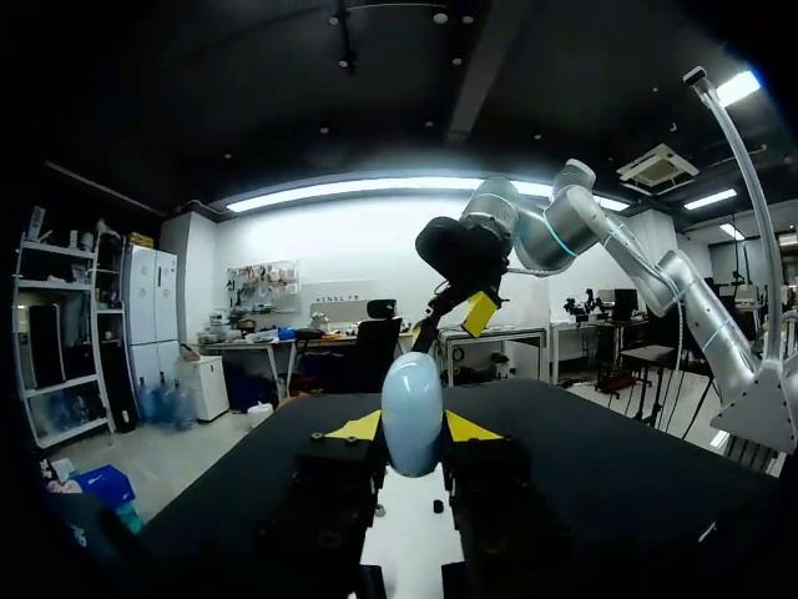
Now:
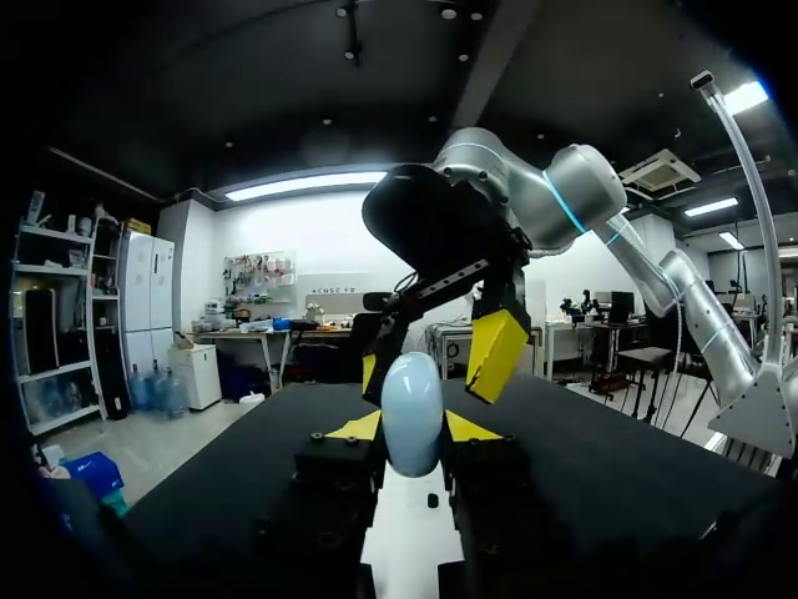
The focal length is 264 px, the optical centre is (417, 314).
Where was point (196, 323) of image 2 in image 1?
[201, 335]
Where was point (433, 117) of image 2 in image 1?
[429, 122]
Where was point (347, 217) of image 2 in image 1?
[348, 226]
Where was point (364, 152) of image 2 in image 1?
[363, 160]
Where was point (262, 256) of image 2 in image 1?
[265, 266]
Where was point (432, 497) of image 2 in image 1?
[437, 503]
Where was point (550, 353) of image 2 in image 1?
[555, 354]
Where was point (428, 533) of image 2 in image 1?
[431, 535]
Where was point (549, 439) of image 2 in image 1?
[550, 442]
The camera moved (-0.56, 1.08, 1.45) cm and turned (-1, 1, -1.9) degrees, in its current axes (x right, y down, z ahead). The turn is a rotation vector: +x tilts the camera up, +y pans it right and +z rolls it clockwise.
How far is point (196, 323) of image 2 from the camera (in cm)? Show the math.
In image 1: (201, 335)
Lens distortion: too large to triangulate
Depth by eye: about 243.1 cm
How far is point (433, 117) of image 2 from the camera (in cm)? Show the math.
In image 1: (429, 122)
Lens distortion: too large to triangulate
Depth by eye: about 242.0 cm
